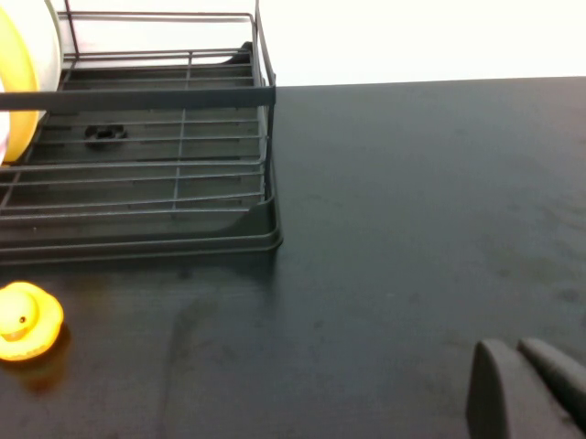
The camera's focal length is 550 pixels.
How far off is the surface at (149, 334) from whoever took this picture? [mm] Use a full sentence. The distance between the lens and the surface at (149, 334) is 367 mm.
How far off is the surface at (308, 315) from whoever took this picture? [mm] Use a full sentence. The distance between the lens and the surface at (308, 315) is 386 mm.
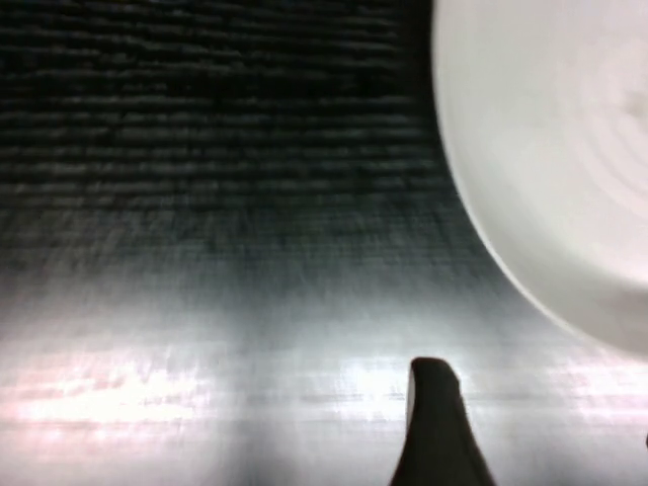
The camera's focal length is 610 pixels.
How far off is the surface at (75, 357) from whoever took this picture? [mm] Use a full sentence. The distance between the lens and the surface at (75, 357) is 181 mm.
How far off is the surface at (225, 417) from whoever took this picture? [mm] Use a full sentence. The distance between the lens and the surface at (225, 417) is 190 mm.
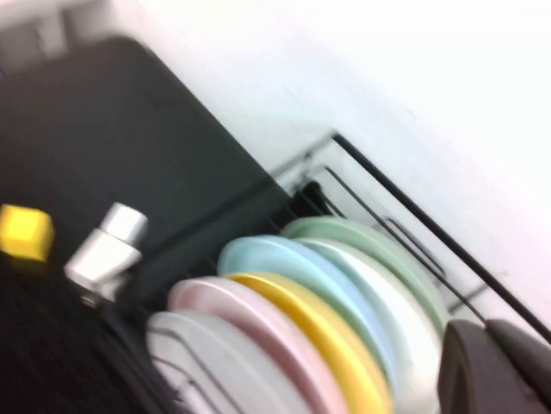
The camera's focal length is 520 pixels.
How far off is the surface at (373, 35) from whoever took this picture? [mm] Use a full sentence. The distance between the lens and the surface at (373, 35) is 475 mm.
How far off is the surface at (52, 40) from whoever took this picture? [mm] Use a full sentence. The distance between the lens and the surface at (52, 40) is 760 mm.
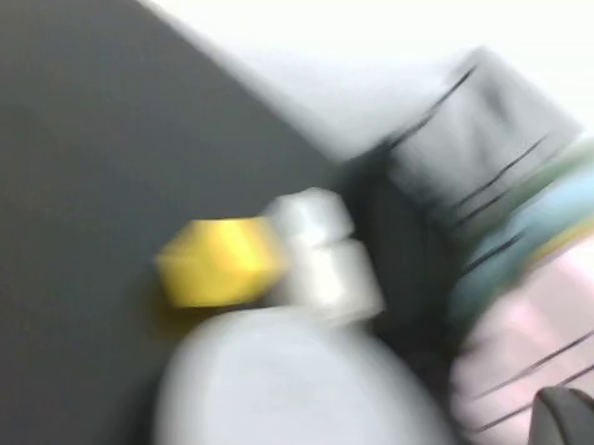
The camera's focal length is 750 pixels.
How far off is the surface at (509, 10) from whoever took this picture? [mm] Use a full sentence. The distance between the lens and the surface at (509, 10) is 660 mm.
How far off is the surface at (553, 378) from whoever took this picture? [mm] Use a full sentence. The distance between the lens and the surface at (553, 378) is 548 mm.
